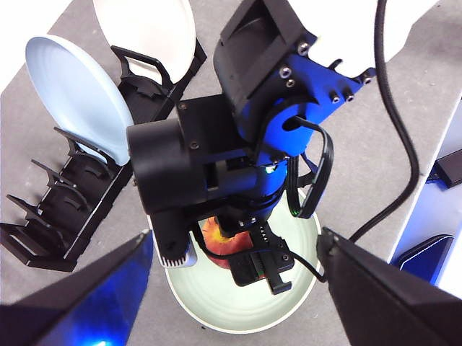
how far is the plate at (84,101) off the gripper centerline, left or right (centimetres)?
Left: 22.4 cm.
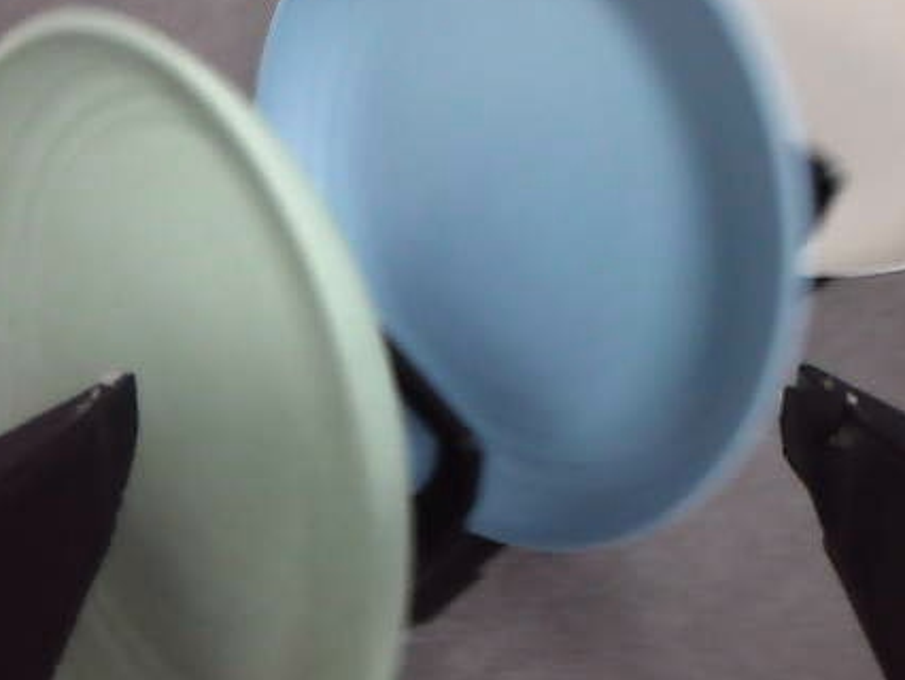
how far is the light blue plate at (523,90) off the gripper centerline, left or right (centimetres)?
Right: 1.7 cm.
